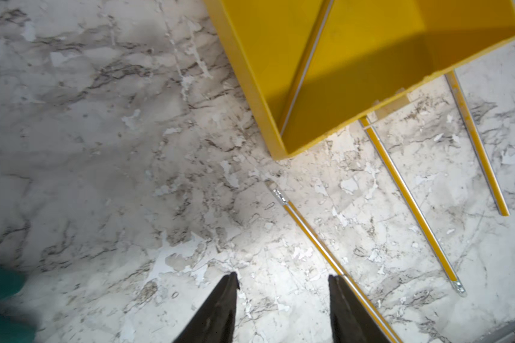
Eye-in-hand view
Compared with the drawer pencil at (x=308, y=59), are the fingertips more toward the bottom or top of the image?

The fingertips are nearer the bottom of the image than the drawer pencil at (x=308, y=59).

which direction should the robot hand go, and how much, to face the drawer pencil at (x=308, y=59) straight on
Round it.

Shift it 1 in to the right and 4 in up.

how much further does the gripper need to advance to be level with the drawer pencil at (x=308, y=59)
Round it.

5 in more.

